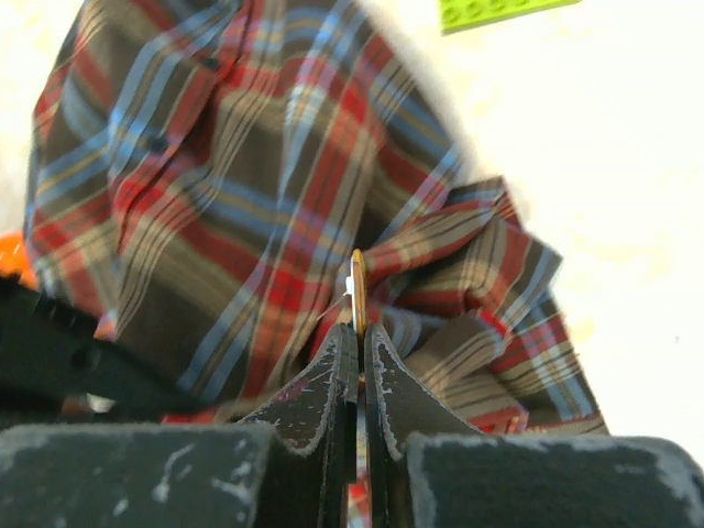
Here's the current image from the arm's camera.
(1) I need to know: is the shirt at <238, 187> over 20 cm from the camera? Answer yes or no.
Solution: Yes
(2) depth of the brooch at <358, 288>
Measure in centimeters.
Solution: 14.4 cm
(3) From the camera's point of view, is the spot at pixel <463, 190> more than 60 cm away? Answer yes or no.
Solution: No
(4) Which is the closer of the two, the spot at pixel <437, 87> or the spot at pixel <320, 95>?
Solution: The spot at pixel <320, 95>
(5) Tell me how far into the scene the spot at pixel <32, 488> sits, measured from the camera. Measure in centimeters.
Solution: 3.2 cm
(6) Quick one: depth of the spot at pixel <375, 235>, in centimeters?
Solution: 30.8 cm
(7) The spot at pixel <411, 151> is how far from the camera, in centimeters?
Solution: 31.2 cm
